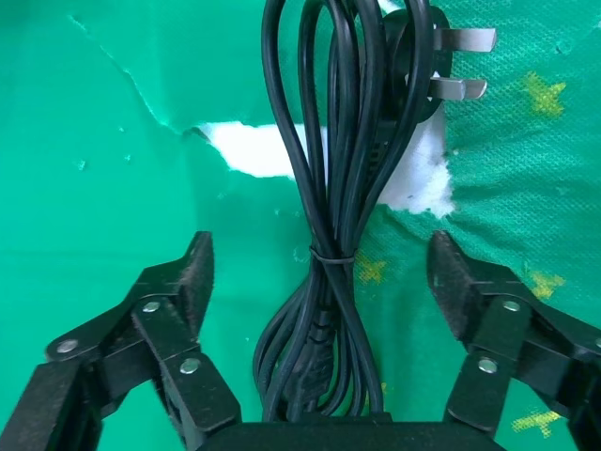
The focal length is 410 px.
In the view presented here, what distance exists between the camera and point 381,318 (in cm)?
19.3

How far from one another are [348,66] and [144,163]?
0.128 m

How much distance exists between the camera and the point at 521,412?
7.16 inches

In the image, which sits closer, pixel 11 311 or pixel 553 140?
pixel 553 140

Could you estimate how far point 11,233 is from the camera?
10.14 inches

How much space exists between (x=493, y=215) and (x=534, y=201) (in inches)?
0.61

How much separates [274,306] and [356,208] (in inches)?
3.39

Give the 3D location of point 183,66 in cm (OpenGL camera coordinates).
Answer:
(-5.5, 7.4, -19.0)

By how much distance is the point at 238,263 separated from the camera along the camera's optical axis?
0.688 feet

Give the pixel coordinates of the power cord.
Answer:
(335, 187)

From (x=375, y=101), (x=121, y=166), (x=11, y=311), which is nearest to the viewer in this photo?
(x=375, y=101)

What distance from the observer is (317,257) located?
157 millimetres

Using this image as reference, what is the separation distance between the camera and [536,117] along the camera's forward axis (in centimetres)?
15.1

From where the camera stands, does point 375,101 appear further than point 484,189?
No

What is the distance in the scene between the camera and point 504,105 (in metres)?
0.153

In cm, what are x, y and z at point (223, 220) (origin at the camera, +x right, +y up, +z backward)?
(-3.8, 0.3, -20.5)

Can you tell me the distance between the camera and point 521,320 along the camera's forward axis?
10.4 centimetres

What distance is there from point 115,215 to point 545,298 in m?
0.215
